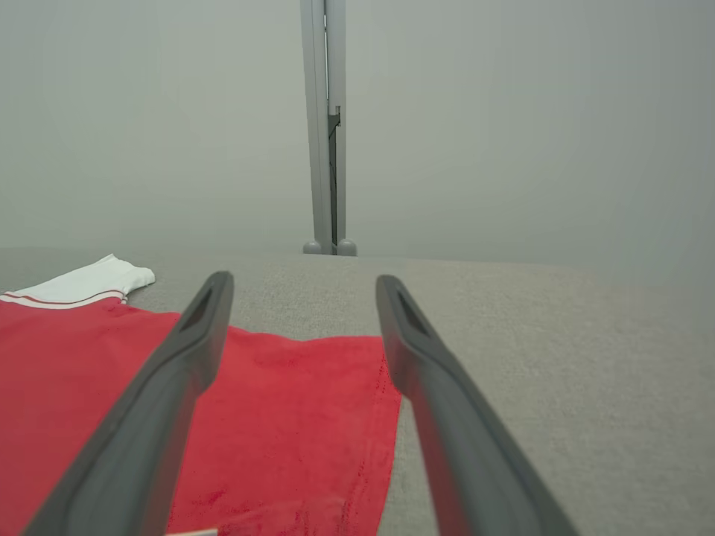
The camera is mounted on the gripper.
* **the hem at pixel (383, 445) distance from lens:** 214 millimetres
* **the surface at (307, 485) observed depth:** 188 millimetres
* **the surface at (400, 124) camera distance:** 621 millimetres
